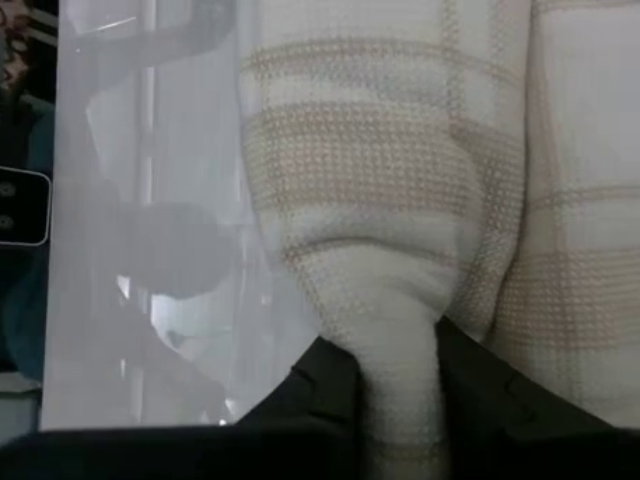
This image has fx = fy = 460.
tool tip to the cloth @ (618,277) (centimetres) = 5.1
